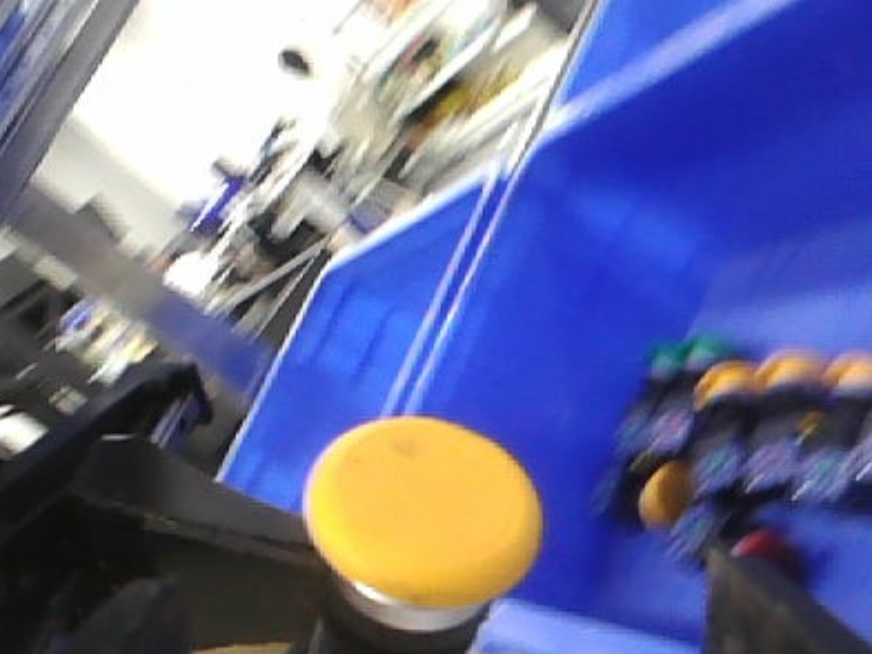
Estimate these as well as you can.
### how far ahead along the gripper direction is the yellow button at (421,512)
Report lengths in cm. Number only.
4.3

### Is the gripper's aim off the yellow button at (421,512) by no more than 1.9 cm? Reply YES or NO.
YES

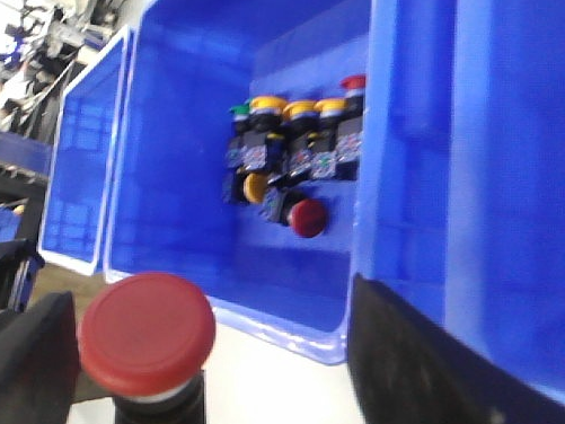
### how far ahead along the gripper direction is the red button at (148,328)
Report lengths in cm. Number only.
1.6

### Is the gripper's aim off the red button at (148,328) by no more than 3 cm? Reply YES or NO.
YES

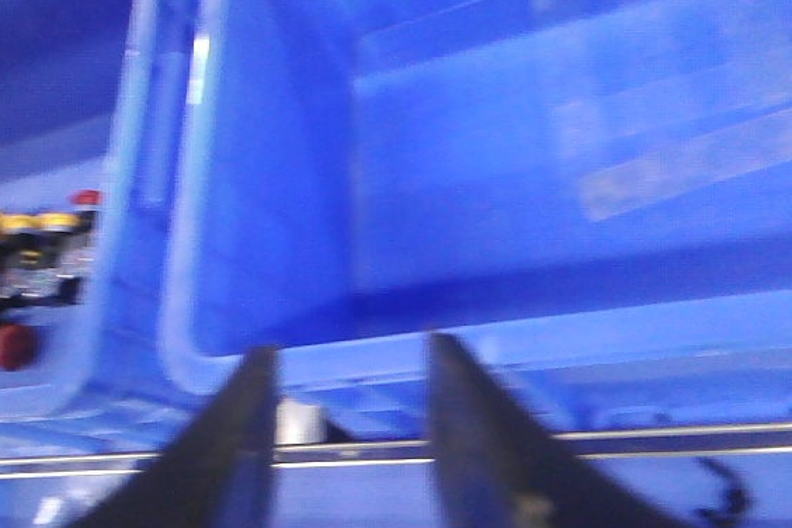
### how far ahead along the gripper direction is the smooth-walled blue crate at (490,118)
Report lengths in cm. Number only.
34.7

